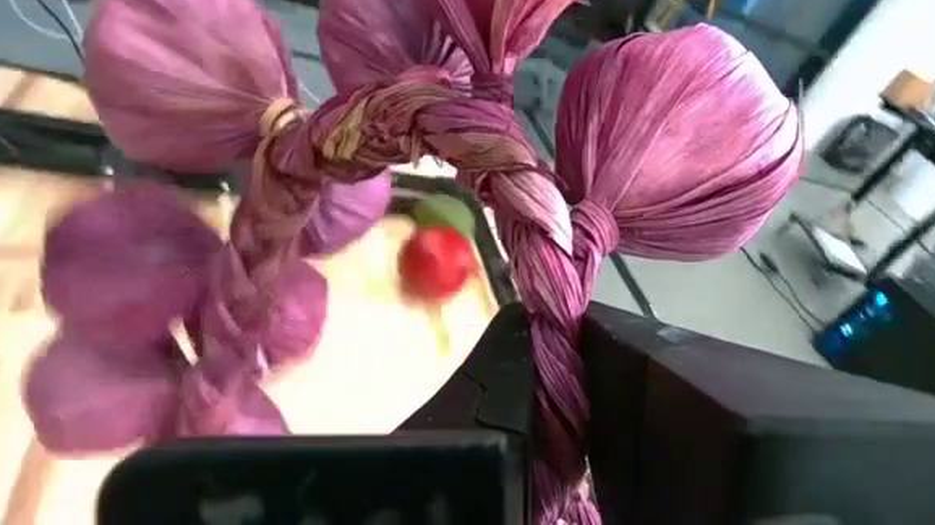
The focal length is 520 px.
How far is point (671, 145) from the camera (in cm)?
11.1
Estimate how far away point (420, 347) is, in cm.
54.6
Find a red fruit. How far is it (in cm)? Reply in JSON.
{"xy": [435, 260], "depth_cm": 55.9}
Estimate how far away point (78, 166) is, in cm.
53.2
